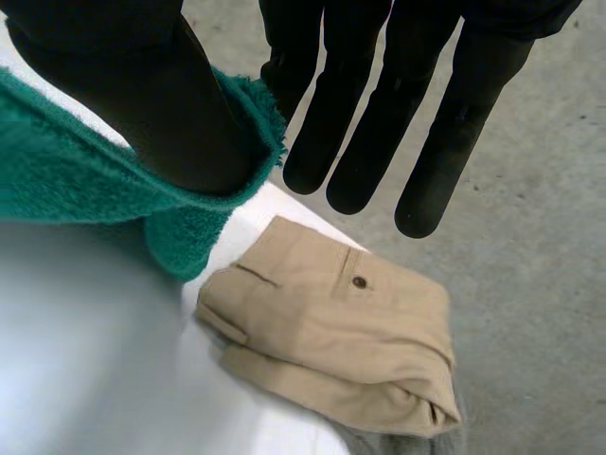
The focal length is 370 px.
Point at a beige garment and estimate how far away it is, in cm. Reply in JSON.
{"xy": [337, 329], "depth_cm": 31.0}
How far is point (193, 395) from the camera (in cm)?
28.3
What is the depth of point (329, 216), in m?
0.71
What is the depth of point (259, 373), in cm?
29.9
